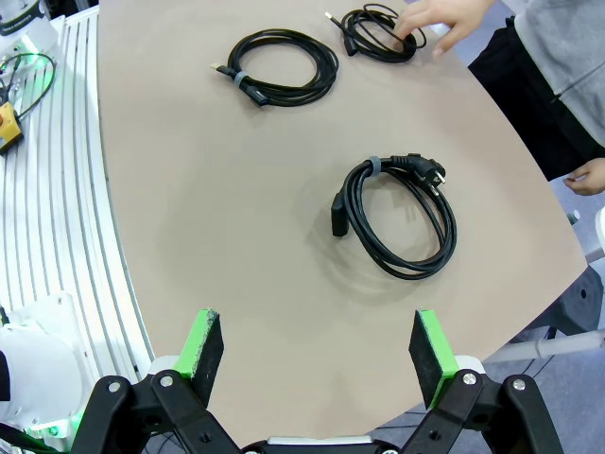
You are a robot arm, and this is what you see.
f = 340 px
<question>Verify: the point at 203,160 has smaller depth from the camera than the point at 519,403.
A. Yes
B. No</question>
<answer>B</answer>
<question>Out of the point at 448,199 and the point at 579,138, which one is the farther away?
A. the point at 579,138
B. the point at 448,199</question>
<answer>A</answer>
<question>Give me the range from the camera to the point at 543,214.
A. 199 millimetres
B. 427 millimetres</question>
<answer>B</answer>
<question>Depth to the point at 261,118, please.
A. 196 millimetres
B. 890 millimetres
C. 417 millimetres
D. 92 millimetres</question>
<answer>C</answer>
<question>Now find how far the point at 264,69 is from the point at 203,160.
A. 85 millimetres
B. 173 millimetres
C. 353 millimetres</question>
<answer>B</answer>
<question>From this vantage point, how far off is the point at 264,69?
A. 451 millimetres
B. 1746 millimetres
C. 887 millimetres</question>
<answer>A</answer>
